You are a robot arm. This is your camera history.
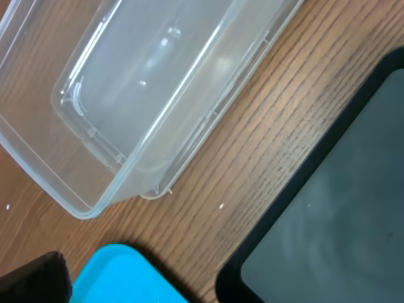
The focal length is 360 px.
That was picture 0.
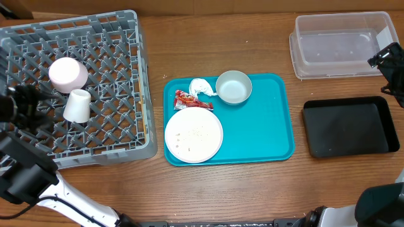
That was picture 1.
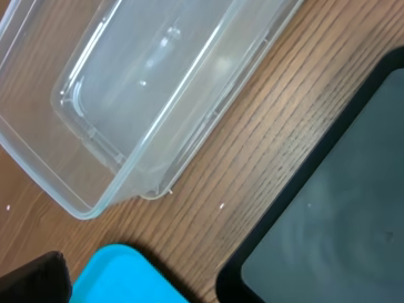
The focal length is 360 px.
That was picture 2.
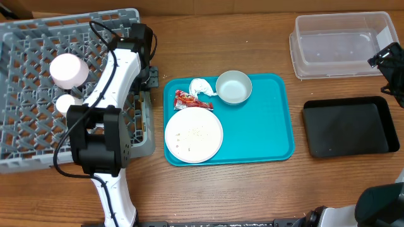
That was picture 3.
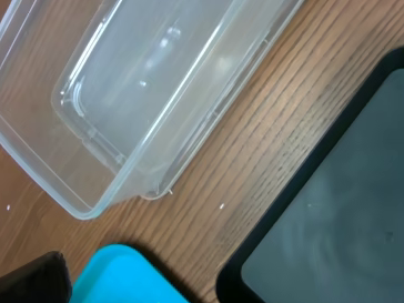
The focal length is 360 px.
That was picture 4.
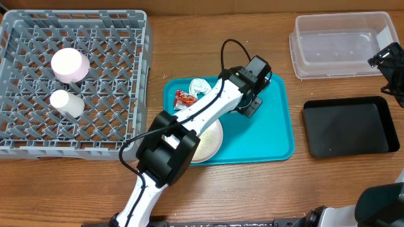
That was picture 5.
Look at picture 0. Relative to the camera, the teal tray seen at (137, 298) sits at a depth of 40.2 cm.
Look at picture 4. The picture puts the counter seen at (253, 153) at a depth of 34.4 cm.
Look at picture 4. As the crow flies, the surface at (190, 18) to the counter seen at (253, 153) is 15.3 cm.
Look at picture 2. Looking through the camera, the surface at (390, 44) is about 28.8 cm away.
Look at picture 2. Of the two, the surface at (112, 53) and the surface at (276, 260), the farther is the surface at (112, 53).
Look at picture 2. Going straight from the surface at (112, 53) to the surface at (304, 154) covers 23.9 cm.
